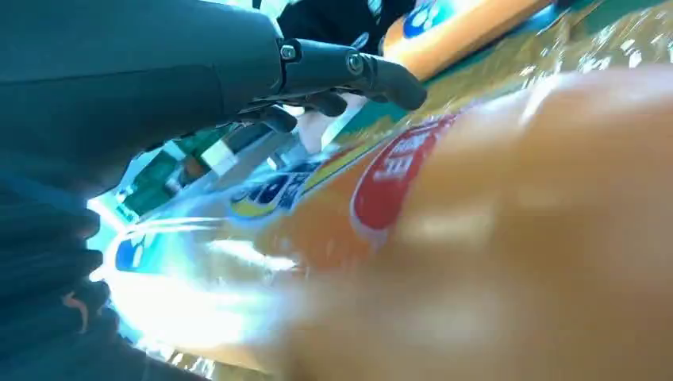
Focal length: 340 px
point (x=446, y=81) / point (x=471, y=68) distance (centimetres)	2.9
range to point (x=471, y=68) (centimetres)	34.3
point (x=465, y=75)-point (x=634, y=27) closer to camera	point (x=634, y=27)
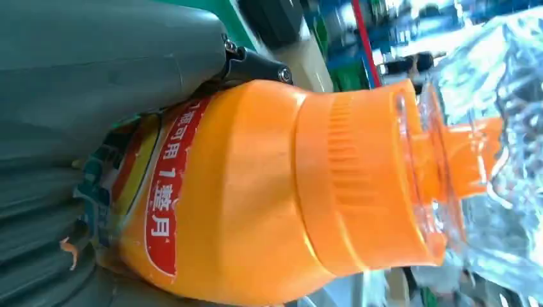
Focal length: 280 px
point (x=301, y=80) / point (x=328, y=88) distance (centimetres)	16.7
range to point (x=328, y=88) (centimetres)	91.6
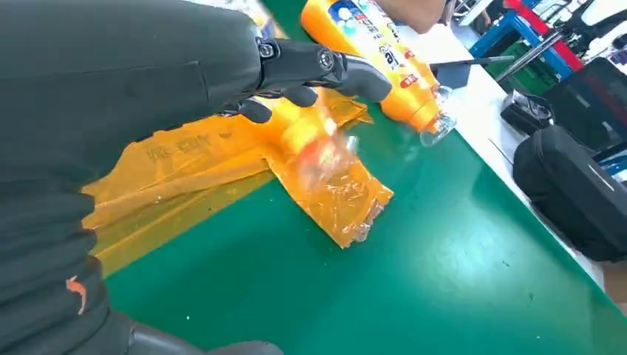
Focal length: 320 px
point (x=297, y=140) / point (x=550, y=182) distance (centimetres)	54.6
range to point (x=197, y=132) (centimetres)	29.7
